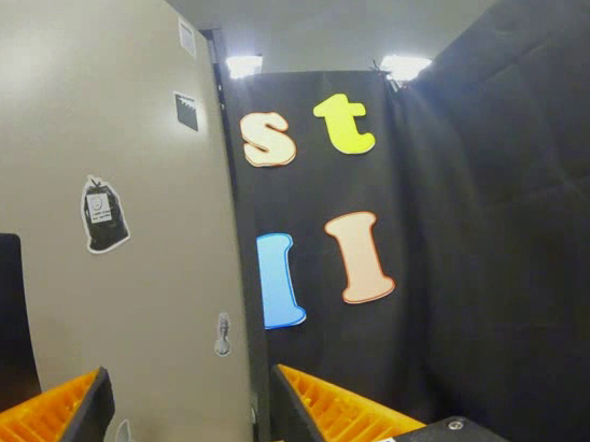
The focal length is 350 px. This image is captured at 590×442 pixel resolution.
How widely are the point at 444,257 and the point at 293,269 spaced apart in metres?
0.483

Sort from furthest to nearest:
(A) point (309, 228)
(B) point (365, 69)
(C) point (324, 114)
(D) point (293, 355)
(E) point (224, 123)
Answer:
(B) point (365, 69)
(C) point (324, 114)
(A) point (309, 228)
(D) point (293, 355)
(E) point (224, 123)

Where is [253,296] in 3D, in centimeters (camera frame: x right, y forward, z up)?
(-4.5, 39.3, -10.0)

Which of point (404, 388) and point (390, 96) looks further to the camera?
point (390, 96)

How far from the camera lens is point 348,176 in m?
1.127

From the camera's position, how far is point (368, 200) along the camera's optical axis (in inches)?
43.23

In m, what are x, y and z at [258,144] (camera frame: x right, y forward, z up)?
(-0.111, 1.112, 0.286)

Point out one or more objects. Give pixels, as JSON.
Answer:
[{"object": "door", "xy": [56, 232]}]

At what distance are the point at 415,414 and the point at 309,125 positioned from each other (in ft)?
3.872

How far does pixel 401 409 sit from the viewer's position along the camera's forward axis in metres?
0.910

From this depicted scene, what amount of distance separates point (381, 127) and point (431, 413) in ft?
3.755

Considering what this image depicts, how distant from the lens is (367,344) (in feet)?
3.022

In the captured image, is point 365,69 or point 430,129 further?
point 365,69

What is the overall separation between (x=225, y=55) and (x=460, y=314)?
0.961 m

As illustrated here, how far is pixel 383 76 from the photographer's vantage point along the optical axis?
137.2 centimetres

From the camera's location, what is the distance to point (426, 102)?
1.129 m

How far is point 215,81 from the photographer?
1.439 ft

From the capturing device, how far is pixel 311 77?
1327 mm
